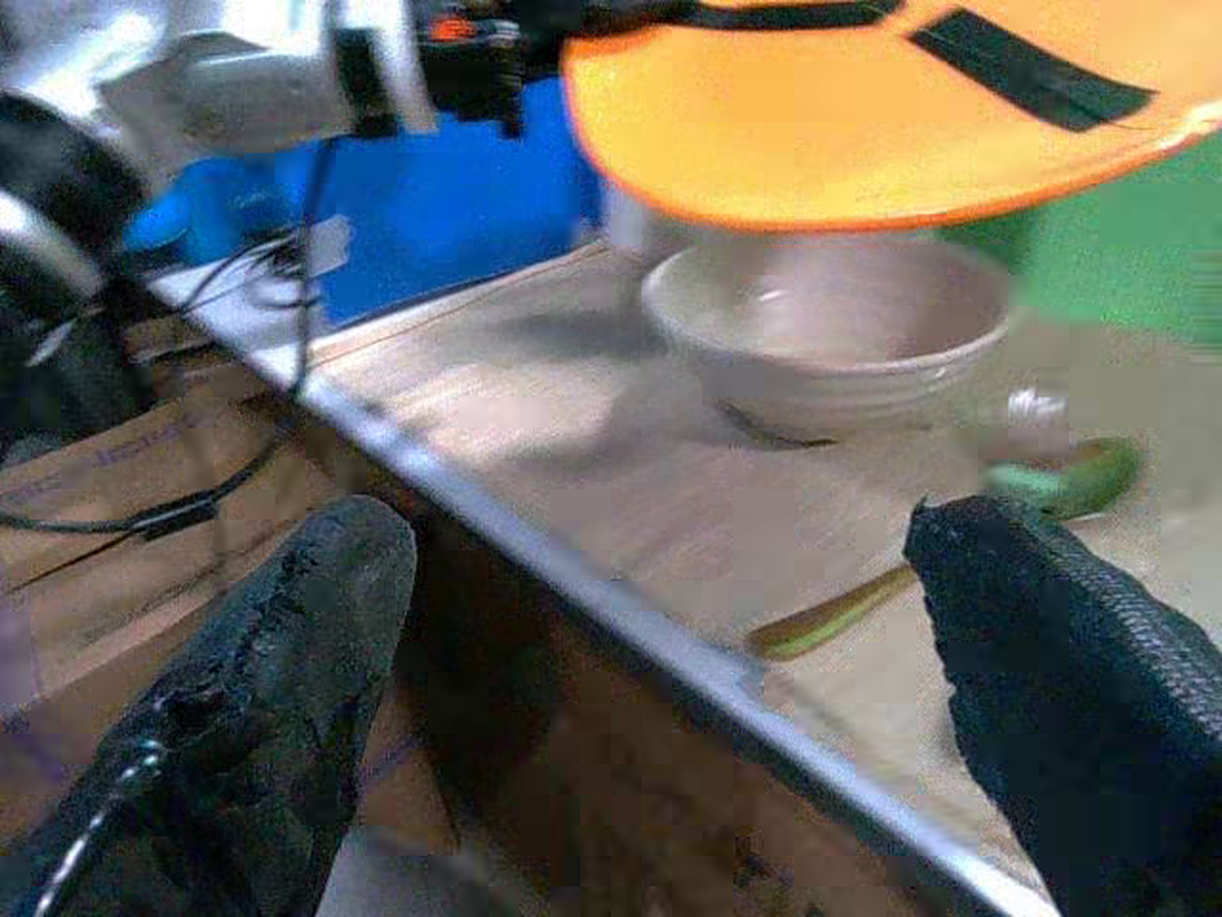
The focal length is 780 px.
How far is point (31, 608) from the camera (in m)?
0.66
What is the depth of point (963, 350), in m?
0.31
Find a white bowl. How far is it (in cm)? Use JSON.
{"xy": [825, 335], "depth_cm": 41.1}
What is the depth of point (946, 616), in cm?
8.9
